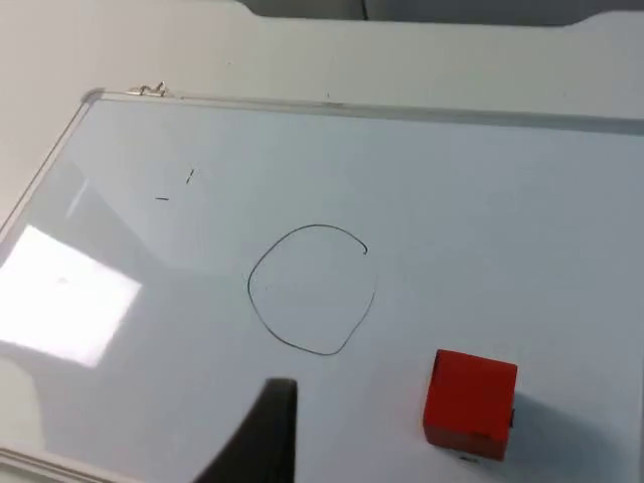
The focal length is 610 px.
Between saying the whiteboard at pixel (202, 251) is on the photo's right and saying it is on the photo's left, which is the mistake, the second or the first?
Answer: The first.
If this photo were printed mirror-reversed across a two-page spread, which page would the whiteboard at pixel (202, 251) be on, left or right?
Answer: Right.
